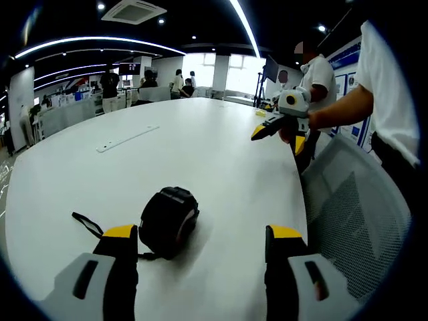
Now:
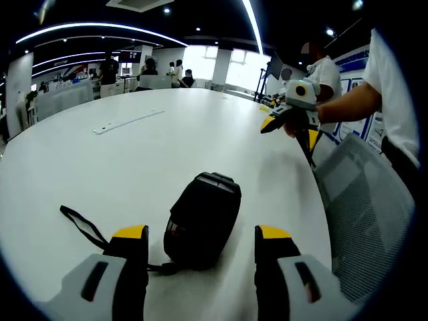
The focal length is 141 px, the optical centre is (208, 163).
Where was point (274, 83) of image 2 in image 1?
[271, 87]
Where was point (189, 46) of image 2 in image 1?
[187, 54]
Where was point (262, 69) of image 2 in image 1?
[259, 73]
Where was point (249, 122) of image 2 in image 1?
[244, 129]
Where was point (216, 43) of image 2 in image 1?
[213, 49]
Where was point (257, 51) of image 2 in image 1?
[254, 55]
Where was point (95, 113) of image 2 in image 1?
[98, 130]
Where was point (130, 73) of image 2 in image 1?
[131, 85]
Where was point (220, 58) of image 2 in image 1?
[218, 64]
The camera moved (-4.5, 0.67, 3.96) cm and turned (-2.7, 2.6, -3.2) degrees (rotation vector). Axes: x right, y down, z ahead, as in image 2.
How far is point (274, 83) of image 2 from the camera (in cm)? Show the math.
In image 1: (271, 87)
Lens distortion: too large to triangulate
Depth ~ 402.1 cm
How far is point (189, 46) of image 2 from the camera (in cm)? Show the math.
In image 1: (187, 54)
Lens distortion: too large to triangulate
Depth ~ 484.0 cm
